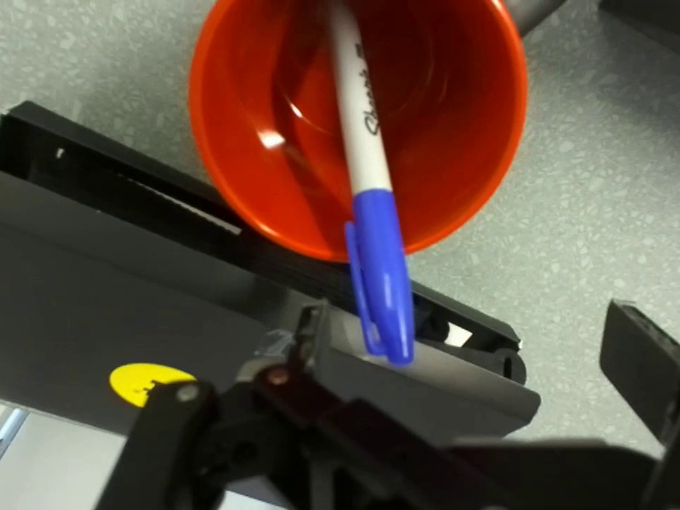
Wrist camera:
- Estimate the camera's range to the marker near (365, 142). [inches] Return JSON.
- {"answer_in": 6.2}
- Depth estimate for point (601, 126), please. [inches] Return JSON.
- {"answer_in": 8.8}
- Guess how far point (98, 223) is from the lens. [inches] Return JSON.
- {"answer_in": 7.2}
- Distance of point (615, 197) from camera < 14 inches? Return JSON.
- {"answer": true}
- closest to cam between point (93, 146) and point (587, 379)? Return JSON.
- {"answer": "point (93, 146)"}
- Compute the depth of point (153, 91) in camera coordinates. [inches] Return JSON.
- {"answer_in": 8.6}
- From the camera, how far is point (151, 299) (inches)? Return JSON.
- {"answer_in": 7.7}
- How far from point (98, 223) is point (615, 197) (inches)? Return JSON.
- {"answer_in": 8.8}
